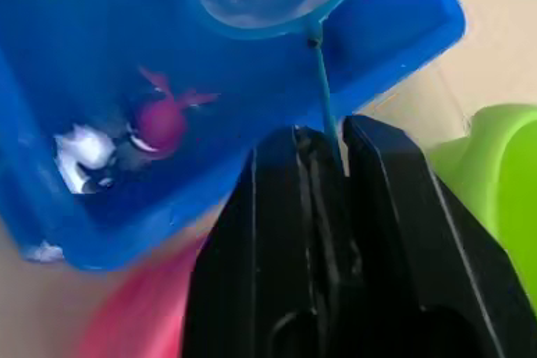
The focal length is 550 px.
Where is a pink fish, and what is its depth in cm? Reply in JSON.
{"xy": [160, 126], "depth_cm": 22.0}
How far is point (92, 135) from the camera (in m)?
0.207
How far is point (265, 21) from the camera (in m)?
0.185
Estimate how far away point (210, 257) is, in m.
0.063
